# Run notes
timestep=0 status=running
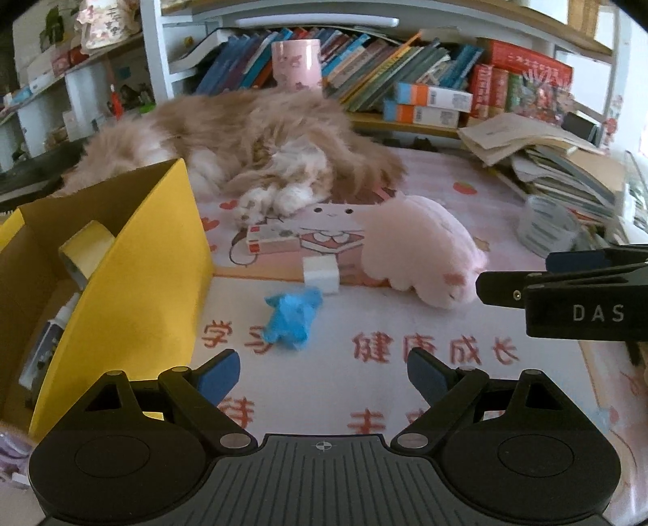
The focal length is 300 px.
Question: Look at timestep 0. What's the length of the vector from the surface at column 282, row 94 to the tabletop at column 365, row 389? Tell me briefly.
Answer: roughly 39.9 centimetres

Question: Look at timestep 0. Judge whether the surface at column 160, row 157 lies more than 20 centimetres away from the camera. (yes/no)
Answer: yes

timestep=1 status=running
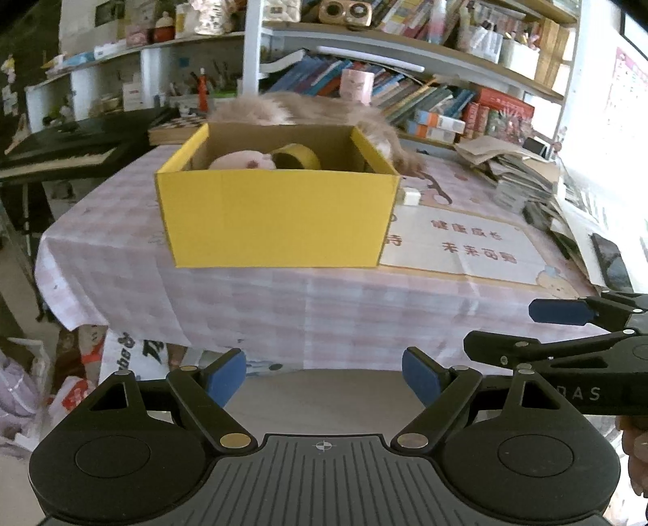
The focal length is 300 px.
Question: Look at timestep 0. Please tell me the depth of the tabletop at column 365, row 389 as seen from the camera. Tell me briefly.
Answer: About 19.7 centimetres from the camera.

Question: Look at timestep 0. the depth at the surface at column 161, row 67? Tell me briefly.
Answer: Maybe 43.6 centimetres.

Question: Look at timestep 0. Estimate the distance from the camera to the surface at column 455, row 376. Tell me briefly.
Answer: Estimated at 9.6 centimetres.

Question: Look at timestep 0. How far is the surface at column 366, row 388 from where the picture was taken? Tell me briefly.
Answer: 19.7 centimetres, roughly.

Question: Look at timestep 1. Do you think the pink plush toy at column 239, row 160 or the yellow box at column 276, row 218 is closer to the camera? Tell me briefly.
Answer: the yellow box

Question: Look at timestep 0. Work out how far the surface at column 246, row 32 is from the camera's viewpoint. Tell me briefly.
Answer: The surface at column 246, row 32 sits about 46.3 centimetres away.

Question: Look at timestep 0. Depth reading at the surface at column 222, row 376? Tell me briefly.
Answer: It's roughly 11.7 centimetres from the lens.

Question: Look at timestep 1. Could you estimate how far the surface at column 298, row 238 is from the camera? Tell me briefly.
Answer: Looks like 31.3 centimetres.

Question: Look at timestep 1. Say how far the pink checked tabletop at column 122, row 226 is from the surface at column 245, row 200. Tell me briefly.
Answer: About 24.6 centimetres, straight-line.

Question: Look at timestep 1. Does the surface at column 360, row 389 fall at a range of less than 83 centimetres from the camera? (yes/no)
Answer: no

